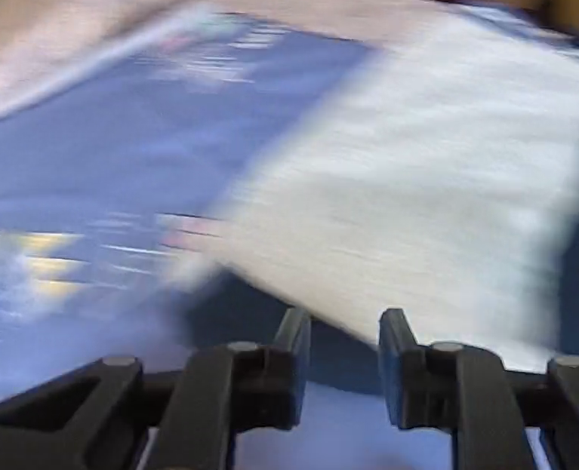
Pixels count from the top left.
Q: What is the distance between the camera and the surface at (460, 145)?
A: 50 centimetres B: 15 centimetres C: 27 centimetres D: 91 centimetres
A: C
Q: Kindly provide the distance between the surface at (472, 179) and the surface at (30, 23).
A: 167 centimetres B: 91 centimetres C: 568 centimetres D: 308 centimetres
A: B
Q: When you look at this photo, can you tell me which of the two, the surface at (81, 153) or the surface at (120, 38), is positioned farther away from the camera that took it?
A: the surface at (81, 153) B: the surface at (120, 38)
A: B
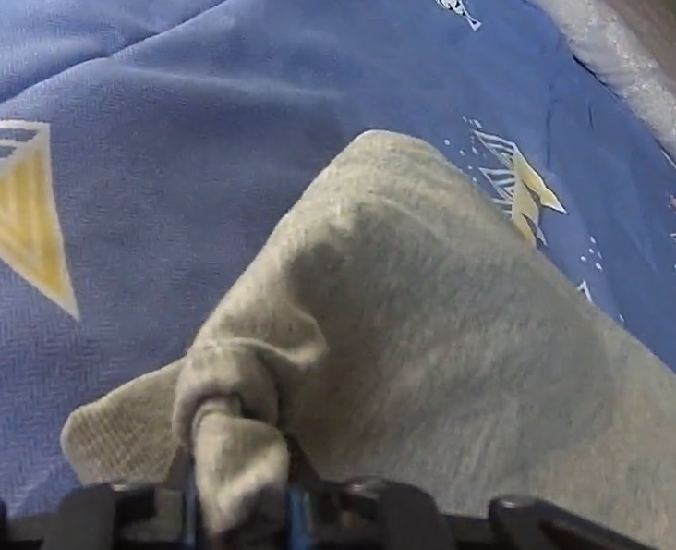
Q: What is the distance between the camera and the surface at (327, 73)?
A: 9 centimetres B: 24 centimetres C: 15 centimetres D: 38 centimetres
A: D
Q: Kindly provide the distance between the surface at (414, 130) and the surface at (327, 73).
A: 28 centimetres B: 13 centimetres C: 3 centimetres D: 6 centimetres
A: D
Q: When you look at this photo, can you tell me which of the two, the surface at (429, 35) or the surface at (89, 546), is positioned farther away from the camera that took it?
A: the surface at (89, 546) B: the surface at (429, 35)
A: B
